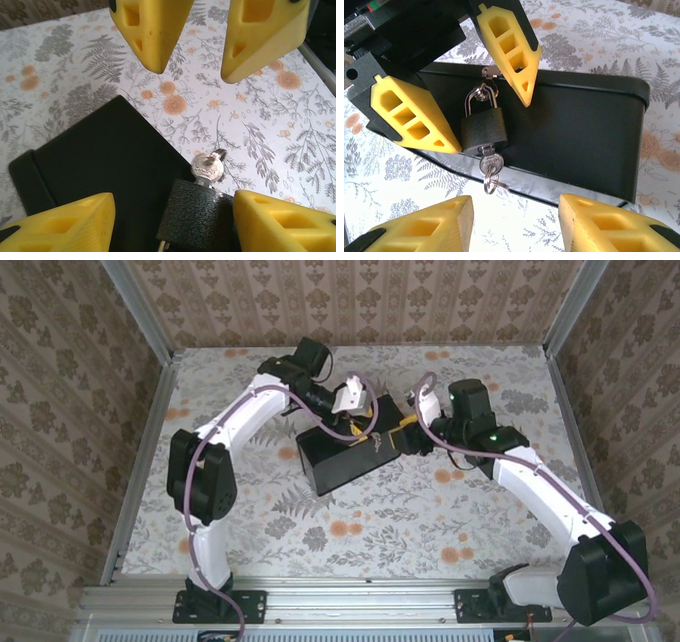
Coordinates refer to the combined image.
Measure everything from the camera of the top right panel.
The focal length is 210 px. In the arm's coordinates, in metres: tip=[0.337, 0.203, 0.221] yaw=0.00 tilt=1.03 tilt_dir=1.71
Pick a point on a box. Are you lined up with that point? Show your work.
Box: pixel (580, 136)
Where the gripper would land if lowered vertically: (552, 238)
Error right in the image ≈ 0.037 m
Error up in the image ≈ 0.046 m
Image right, in the arm's axes = (cos(yaw), sin(yaw)) = (cos(0.00), sin(0.00)) = (1.000, 0.000)
Image up, in the arm's axes = (-sin(yaw), cos(yaw)) = (0.000, 1.000)
Move = error right × image right + error up × image up = 0.037 × (1.000, 0.000) + 0.046 × (0.000, 1.000) = (0.037, 0.046) m
New position = tip + move = (0.337, 0.203) + (0.037, 0.046) = (0.374, 0.249) m
Length of the move = √(0.037² + 0.046²) = 0.059 m
Lined up (within 0.02 m)? 0.059 ≥ 0.02, so no
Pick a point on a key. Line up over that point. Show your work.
Key: pixel (490, 164)
Where the gripper would land if lowered vertically: (552, 238)
Error right in the image ≈ -0.023 m
Error up in the image ≈ 0.032 m
Image right, in the arm's axes = (cos(yaw), sin(yaw)) = (cos(0.00), sin(0.00)) = (1.000, 0.000)
Image up, in the arm's axes = (-sin(yaw), cos(yaw)) = (0.000, 1.000)
Move = error right × image right + error up × image up = -0.023 × (1.000, 0.000) + 0.032 × (0.000, 1.000) = (-0.023, 0.032) m
New position = tip + move = (0.337, 0.203) + (-0.023, 0.032) = (0.314, 0.235) m
Length of the move = √((-0.023)² + 0.032²) = 0.039 m
Already lined up (within 0.02 m)? 0.039 ≥ 0.02, so no
